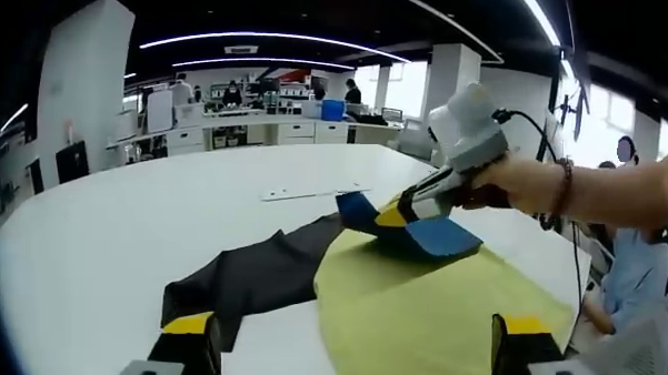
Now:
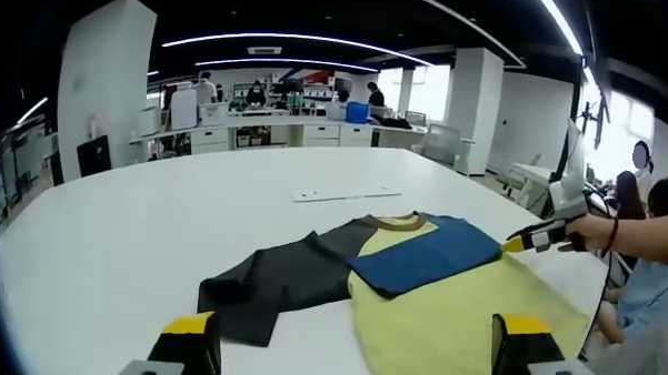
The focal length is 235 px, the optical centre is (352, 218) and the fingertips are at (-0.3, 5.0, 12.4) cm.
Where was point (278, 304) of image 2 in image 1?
[243, 307]
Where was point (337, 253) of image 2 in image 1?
[303, 252]
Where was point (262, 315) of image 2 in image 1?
[227, 319]
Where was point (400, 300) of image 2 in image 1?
[370, 299]
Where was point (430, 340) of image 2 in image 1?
[403, 341]
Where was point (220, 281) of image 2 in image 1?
[185, 284]
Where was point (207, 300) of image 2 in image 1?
[171, 304]
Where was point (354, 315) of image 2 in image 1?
[320, 317]
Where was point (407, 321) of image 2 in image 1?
[378, 321]
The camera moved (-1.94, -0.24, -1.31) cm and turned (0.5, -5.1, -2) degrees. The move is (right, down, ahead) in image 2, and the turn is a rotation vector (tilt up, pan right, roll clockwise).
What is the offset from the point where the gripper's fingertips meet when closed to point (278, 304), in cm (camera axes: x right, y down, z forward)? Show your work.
Match in image 1: (243, 307)
Lens distortion: too large to triangulate
Estimated depth ≈ 25.7 cm
Right of the camera ≈ -8.9 cm
Down from the camera ≈ 10.3 cm
From the fingertips = (right, down, depth) - fingertips = (-8.9, 10.3, 25.7) - (-0.3, 5.0, 12.4) = (-8.6, 5.3, 13.3) cm
Between the fingers? no
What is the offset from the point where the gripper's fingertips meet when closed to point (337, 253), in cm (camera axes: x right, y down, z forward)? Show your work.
Match in image 1: (303, 252)
Lens distortion: small
Without the rotation = (303, 252) rotated by (-0.5, 5.1, 2) degrees = (323, 252)
Shift in x = 323 - 337 = -14 px
Pixels from centre = 323 - 352 = -29 px
Depth = (focal length * move right - pixels from centre * move ahead) / shift = (235 * (-1.94) - (-29) * (-1.31)) / (-14) = (-455.9 - 37.99) / (-14) = -493.89 / (-14) = 35.3 cm
Right of the camera ≈ -2.4 cm
Down from the camera ≈ 5.3 cm
From the fingertips = (right, down, depth) - fingertips = (-2.4, 5.3, 35.3) - (-0.3, 5.0, 12.4) = (-2.1, 0.3, 22.9) cm
Between the fingers? no
